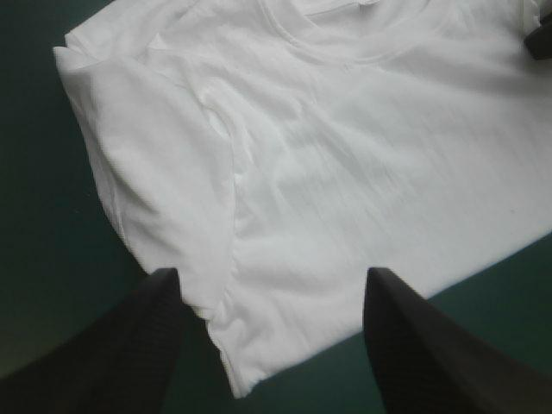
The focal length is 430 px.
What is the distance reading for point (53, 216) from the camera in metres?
0.283

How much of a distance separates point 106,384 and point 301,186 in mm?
249

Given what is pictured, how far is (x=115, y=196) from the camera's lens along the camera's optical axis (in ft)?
0.914

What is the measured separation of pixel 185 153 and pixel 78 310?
0.120 metres

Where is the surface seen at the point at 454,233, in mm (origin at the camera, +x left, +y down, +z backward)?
(-136, 35, -320)

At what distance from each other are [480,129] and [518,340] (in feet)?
0.518

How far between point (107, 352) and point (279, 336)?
0.209m

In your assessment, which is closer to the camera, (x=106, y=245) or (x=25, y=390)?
(x=25, y=390)

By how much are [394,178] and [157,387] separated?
10.20 inches

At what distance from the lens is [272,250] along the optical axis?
0.293 metres

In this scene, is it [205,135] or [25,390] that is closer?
[25,390]

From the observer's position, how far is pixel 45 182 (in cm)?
28.7

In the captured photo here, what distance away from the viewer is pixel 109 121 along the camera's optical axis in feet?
0.858

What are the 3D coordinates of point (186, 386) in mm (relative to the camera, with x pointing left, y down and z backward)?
(54, 126, -270)

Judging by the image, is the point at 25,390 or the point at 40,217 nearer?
the point at 25,390

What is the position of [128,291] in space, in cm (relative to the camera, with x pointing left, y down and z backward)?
(9.3, 6.9, -27.9)

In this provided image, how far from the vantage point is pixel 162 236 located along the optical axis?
0.257 m

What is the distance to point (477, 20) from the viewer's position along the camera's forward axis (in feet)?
1.157

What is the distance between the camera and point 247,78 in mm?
323

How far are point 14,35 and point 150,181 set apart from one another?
6.18 inches

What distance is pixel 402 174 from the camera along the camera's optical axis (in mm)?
325
